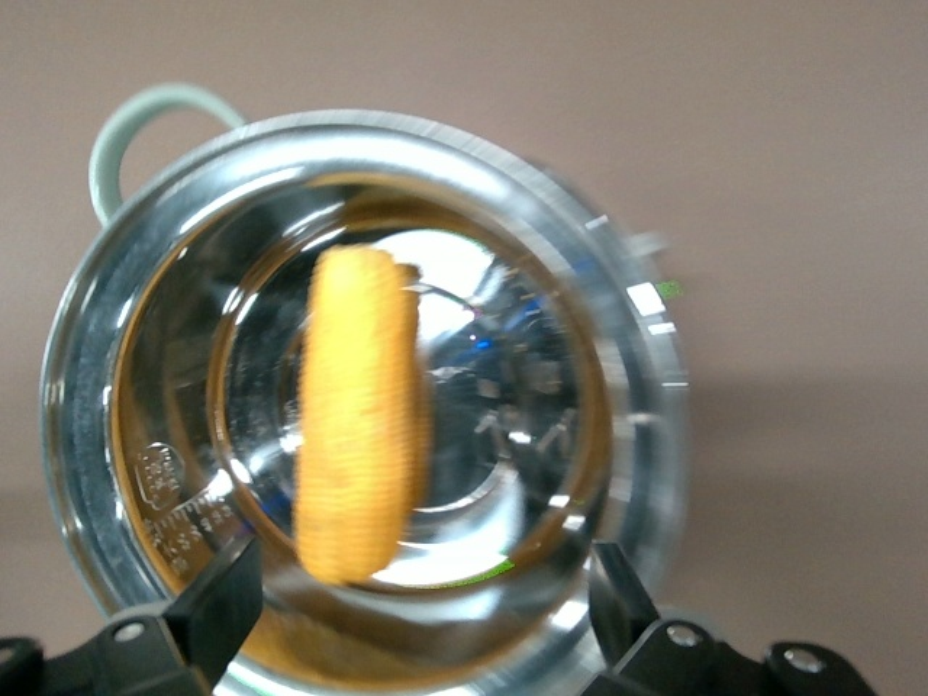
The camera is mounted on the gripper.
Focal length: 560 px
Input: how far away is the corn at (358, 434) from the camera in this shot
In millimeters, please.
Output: approximately 215 mm
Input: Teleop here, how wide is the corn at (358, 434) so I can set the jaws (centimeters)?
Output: approximately 5.2 cm
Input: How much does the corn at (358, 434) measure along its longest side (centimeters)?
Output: approximately 13.4 cm
